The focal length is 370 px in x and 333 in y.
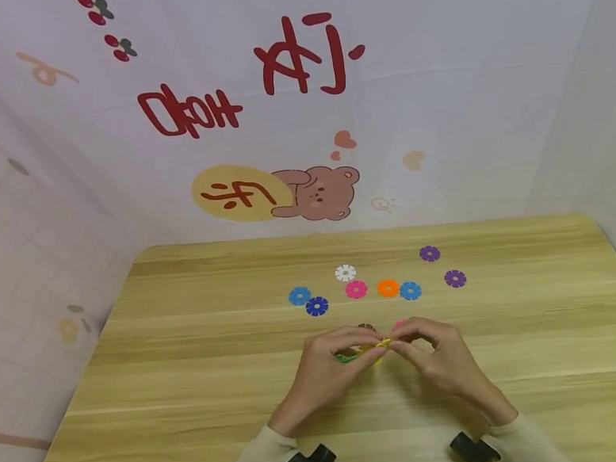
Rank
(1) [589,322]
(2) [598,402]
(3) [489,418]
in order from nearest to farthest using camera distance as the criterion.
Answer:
(3) [489,418] < (2) [598,402] < (1) [589,322]

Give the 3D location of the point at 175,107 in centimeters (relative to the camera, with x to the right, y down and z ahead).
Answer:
(-18.5, -19.7, 55.9)

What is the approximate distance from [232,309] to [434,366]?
40.5cm

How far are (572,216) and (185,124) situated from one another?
0.777 meters

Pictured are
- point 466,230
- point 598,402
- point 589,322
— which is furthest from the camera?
point 466,230

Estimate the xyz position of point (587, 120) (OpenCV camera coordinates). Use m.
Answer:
(0.462, -0.204, 0.538)

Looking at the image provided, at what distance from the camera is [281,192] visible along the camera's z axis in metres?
0.710

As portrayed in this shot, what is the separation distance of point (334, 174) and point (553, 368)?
524 mm

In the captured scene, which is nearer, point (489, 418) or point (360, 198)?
point (489, 418)

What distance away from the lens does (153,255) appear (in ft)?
2.870

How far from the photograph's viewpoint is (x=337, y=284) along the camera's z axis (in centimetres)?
73.8

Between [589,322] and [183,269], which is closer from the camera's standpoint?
[589,322]

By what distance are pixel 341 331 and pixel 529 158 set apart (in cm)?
48.3

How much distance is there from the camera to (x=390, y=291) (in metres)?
0.703

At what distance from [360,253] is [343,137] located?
291 millimetres

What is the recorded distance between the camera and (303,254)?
0.803 metres

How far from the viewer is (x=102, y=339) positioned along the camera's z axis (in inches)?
29.63

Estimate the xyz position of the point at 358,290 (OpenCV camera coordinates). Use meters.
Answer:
(0.099, 0.127, 0.720)

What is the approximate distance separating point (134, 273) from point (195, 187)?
0.882 feet

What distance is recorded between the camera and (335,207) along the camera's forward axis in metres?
0.758

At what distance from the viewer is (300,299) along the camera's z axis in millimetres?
730

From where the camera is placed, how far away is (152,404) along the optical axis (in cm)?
65.1

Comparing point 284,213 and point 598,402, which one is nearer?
point 598,402
